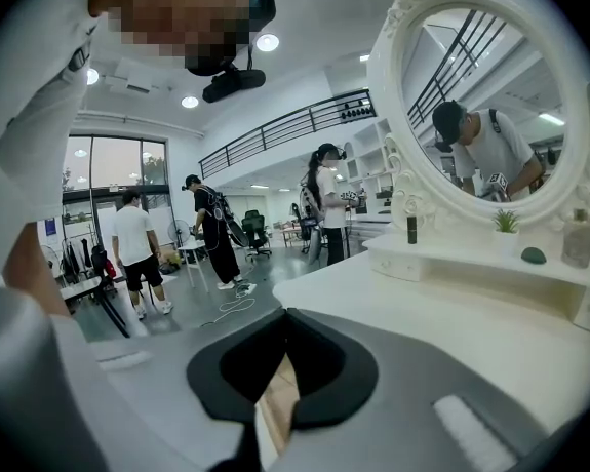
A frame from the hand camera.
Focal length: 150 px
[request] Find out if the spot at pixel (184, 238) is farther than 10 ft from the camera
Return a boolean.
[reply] True
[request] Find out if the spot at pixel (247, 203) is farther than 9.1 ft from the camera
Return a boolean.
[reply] True
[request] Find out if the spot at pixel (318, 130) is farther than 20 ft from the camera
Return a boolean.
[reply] False
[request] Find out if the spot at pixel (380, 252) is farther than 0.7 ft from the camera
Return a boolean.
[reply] True
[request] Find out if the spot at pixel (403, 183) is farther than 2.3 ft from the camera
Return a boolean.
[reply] False
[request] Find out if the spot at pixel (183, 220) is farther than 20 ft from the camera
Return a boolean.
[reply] False
